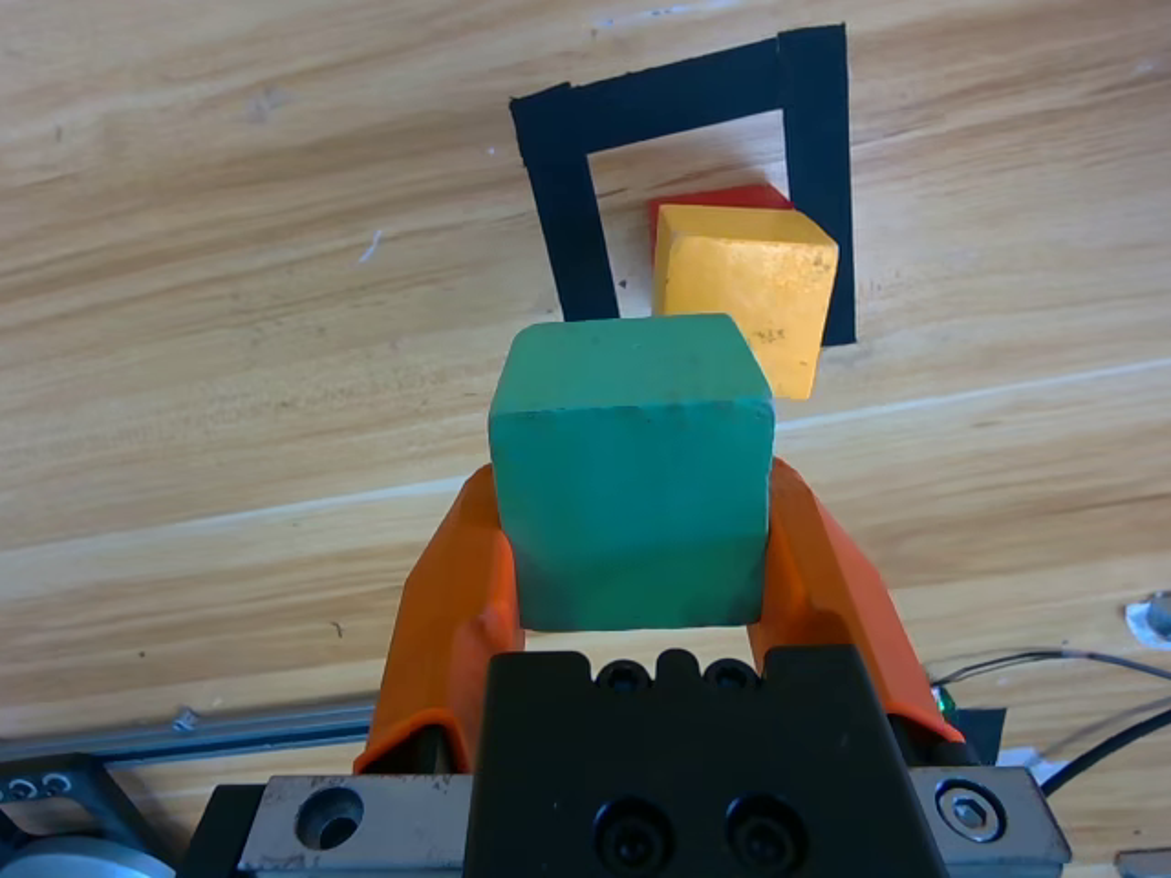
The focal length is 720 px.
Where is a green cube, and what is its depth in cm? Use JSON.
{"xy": [632, 425], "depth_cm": 10.0}
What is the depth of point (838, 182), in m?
0.232
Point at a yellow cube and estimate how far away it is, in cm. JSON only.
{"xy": [758, 266], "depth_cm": 16.7}
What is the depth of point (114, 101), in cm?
22.8
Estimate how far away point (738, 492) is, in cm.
10.4
